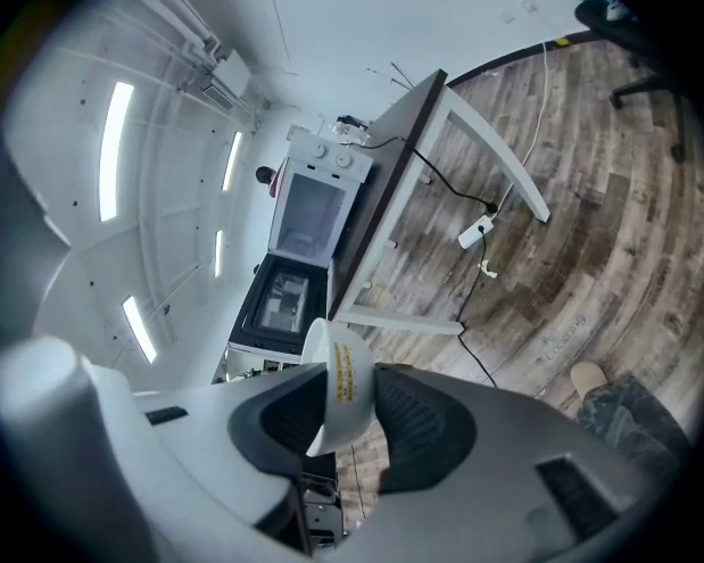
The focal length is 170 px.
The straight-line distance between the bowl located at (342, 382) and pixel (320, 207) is 58.8 centimeters.
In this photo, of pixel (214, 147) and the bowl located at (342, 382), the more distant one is pixel (214, 147).
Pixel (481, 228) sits 80.8 centimeters from the camera.
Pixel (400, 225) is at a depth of 170.3 centimeters.
